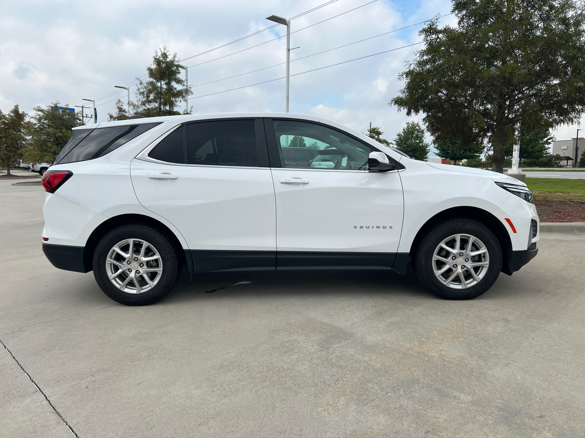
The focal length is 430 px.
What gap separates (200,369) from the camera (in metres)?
2.90

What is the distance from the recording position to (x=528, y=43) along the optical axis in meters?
9.23

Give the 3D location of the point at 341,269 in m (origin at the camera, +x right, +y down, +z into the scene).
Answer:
(0.47, 0.49, 4.21)

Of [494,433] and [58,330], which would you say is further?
[58,330]

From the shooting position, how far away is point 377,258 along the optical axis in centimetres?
421

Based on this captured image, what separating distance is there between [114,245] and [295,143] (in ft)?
6.50

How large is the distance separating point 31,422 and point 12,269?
4264 millimetres

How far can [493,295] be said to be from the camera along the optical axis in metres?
4.50

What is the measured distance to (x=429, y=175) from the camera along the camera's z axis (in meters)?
4.22

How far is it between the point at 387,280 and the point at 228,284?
6.08ft

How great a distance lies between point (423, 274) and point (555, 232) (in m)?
5.39

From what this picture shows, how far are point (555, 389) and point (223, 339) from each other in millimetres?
2267

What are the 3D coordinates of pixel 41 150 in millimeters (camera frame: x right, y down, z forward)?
(-18411, -5036, 31859)

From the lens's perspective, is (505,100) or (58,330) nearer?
(58,330)

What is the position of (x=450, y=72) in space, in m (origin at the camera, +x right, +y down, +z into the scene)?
(3.53, -3.27, 9.67)

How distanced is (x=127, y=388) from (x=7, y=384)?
79 centimetres

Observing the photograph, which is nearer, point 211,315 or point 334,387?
point 334,387

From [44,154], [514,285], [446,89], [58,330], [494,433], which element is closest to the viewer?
[494,433]

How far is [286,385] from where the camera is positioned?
8.81 feet

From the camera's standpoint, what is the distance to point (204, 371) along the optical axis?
288 centimetres

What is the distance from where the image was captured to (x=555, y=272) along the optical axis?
541cm

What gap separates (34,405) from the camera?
250cm

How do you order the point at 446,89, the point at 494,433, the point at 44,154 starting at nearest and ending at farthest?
1. the point at 494,433
2. the point at 446,89
3. the point at 44,154
